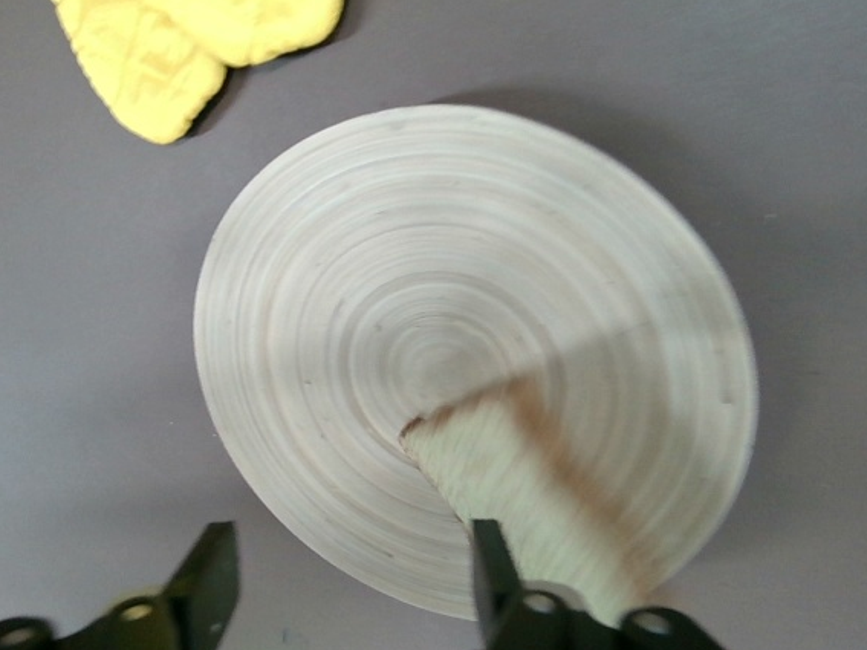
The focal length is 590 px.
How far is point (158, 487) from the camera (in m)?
0.493
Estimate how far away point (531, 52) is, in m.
0.277
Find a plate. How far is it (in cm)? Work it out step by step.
Pixel: (427, 254)
Edges: (210, 410), (735, 299)
Apparent size = √((735 - 210)² + (410 - 299)²) = 537 px
Actual size ≈ 28.4 cm
Distance = focal length × actual size / apparent size = 590 × 28.4 / 537 = 31.2 cm
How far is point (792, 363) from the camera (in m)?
0.286
